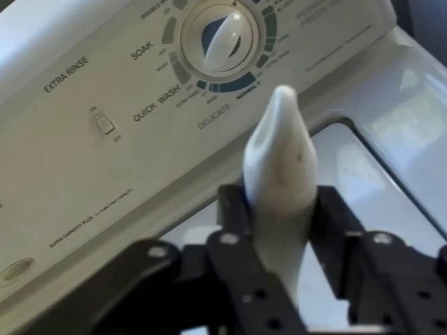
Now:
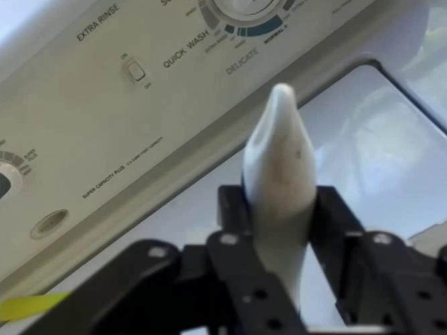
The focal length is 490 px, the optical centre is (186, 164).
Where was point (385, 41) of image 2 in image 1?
[357, 98]
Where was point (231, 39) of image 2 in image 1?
[203, 95]
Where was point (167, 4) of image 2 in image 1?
[137, 58]
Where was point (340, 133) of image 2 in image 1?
hidden
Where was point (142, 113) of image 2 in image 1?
[111, 165]
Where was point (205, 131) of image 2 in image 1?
[176, 181]
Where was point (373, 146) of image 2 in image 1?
hidden
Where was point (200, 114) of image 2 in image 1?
[171, 166]
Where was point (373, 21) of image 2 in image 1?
[347, 78]
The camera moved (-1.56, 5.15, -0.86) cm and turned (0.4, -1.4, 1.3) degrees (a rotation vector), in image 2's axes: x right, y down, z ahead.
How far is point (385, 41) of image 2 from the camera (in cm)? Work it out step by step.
In image 1: (357, 98)
Lens distortion: small
Corrected for the turn = (357, 98) rotated by (-0.4, 1.4, -1.3) degrees = (369, 97)
Parallax in y = 97 − 41 = 56 px
Pixels from centre = 97 − 164 = -67 px
Depth = (focal length × move down − pixels from centre × move ahead) / parallax = (490 × 5.15 − (-67) × (-0.86)) / 56 = (2523.5 − 57.62) / 56 = 2465.88 / 56 = 44.0 cm
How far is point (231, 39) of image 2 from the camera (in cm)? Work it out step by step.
In image 1: (203, 95)
Lens distortion: small
Corrected for the turn = (203, 95) rotated by (-0.4, 1.4, -1.3) degrees = (213, 98)
Parallax in y = 98 − 39 = 59 px
Pixels from centre = 98 − 164 = -66 px
Depth = (focal length × move down − pixels from centre × move ahead) / parallax = (490 × 5.15 − (-66) × (-0.86)) / 59 = (2523.5 − 56.76) / 59 = 2466.74 / 59 = 41.8 cm
